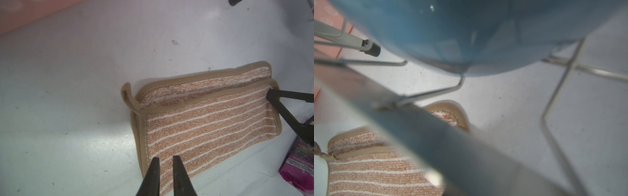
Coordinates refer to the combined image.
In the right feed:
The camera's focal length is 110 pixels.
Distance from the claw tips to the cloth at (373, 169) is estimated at 12.2 centimetres.
